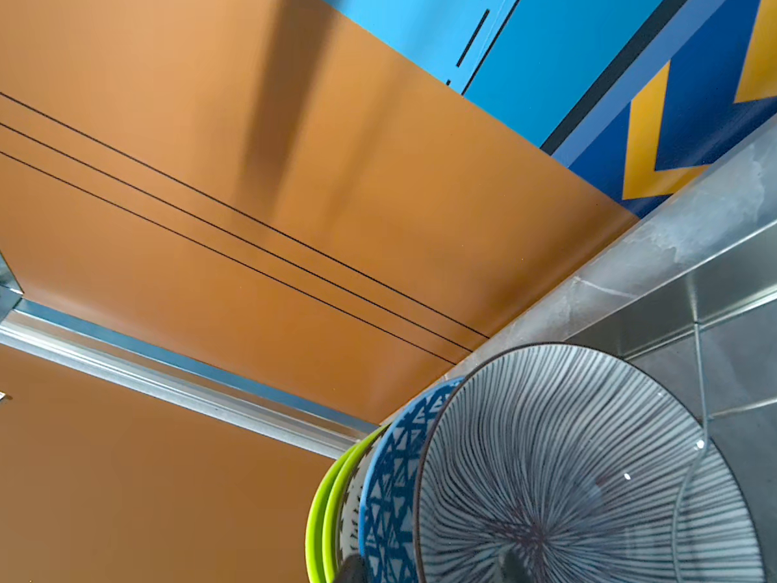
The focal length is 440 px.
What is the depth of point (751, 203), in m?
0.227
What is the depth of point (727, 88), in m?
0.255
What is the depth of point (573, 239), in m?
0.362
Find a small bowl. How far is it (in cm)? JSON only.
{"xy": [559, 502], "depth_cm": 16.9}
